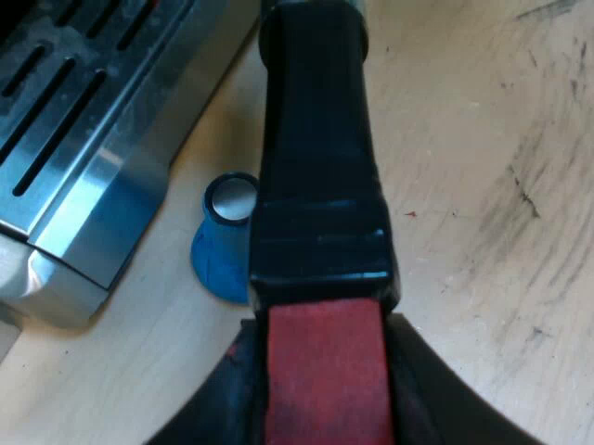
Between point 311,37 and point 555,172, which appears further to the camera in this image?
point 555,172

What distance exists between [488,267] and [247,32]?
0.583ft

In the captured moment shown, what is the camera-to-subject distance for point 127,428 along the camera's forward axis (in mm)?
248

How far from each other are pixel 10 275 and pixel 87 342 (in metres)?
0.058

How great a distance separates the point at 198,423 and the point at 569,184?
0.276 meters

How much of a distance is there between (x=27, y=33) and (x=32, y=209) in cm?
8.8

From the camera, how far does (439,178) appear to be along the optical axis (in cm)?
30.0

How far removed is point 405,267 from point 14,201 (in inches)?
6.94

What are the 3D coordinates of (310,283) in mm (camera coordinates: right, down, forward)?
(1, 8, 97)

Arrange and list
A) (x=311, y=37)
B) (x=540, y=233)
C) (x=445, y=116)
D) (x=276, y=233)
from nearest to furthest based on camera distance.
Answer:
(x=276, y=233) < (x=311, y=37) < (x=540, y=233) < (x=445, y=116)

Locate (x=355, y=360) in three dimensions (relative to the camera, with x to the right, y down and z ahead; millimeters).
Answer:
(8, 20, 93)

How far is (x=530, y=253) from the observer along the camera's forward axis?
11.24 inches

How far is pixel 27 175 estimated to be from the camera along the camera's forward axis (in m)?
0.229

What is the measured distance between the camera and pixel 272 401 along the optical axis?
91 millimetres

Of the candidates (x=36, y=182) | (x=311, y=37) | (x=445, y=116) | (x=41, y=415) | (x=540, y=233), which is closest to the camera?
(x=311, y=37)

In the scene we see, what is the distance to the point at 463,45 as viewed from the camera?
1.090ft

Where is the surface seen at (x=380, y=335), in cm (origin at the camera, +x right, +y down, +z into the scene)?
(1.3, 1.7, 9.6)

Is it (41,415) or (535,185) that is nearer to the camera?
(41,415)

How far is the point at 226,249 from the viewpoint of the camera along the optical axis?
0.778ft

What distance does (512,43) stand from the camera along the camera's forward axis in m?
0.334

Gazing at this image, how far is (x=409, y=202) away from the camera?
29.4cm

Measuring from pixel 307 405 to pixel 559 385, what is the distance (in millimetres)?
212

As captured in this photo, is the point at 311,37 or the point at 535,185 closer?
the point at 311,37
